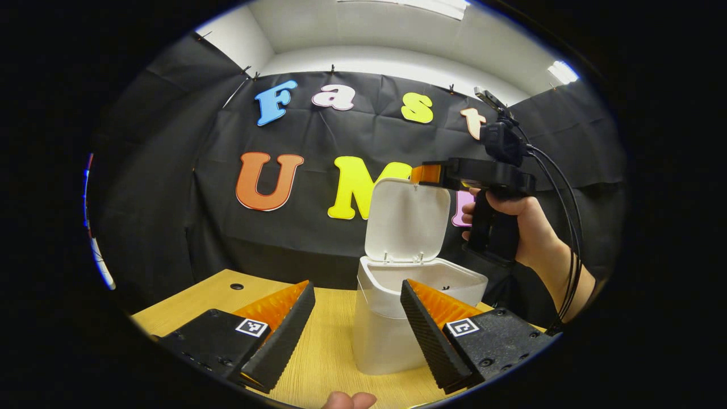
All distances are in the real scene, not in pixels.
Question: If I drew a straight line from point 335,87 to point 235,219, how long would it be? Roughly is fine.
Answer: 861mm

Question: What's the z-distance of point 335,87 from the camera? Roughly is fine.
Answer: 725mm

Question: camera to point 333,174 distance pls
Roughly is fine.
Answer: 715mm

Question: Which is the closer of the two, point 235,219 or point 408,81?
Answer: point 235,219

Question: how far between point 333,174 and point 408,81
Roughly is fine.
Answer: 785mm

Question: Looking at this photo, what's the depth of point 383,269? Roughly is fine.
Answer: 350mm

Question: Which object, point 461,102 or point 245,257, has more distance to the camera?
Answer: point 461,102

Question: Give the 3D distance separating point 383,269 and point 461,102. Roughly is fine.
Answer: 1203mm

